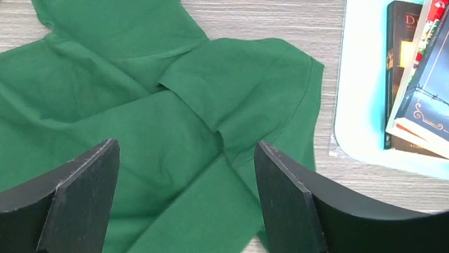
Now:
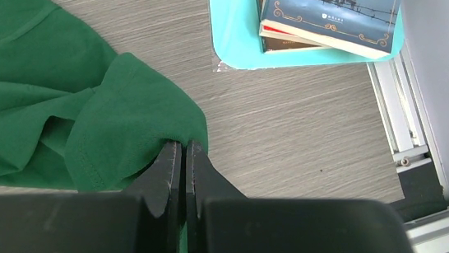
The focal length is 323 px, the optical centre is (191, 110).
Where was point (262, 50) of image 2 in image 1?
[383, 147]
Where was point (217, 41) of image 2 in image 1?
[338, 126]
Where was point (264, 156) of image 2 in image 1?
out of view
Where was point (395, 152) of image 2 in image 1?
out of view
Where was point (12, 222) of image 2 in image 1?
on the gripper
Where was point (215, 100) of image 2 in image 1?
hidden
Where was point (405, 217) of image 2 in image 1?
on the gripper
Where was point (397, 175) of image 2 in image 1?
out of view
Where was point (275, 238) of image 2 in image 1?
on the gripper
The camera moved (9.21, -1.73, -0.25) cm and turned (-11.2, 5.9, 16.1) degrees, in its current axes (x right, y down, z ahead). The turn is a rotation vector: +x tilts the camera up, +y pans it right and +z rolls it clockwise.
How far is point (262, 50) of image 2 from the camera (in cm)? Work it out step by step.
Match in image 1: (383, 147)
Lens distortion: small
Without the rotation = (383, 147) rotated by (11.2, -5.9, -16.1) degrees = (337, 36)
Shift in x = 337 - 262 = 75 px
Pixels from centre = 337 - 191 = 146 px
Depth = (focal length · move right - pixels from centre · move ahead) / shift = (323 · 9.21 - 146 · (-0.25)) / 75 = (2974.83 - (-36.5)) / 75 = 3011.33 / 75 = 40.2 cm
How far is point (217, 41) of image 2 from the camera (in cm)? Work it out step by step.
Match in image 1: (338, 126)
Lens distortion: small
Without the rotation = (338, 126) rotated by (11.2, -5.9, -16.1) degrees = (292, 28)
Shift in x = 292 - 217 = 75 px
Pixels from centre = 292 - 191 = 101 px
Depth = (focal length · move right - pixels from centre · move ahead) / shift = (323 · 9.21 - 101 · (-0.25)) / 75 = (2974.83 - (-25.25)) / 75 = 3000.08 / 75 = 40.0 cm
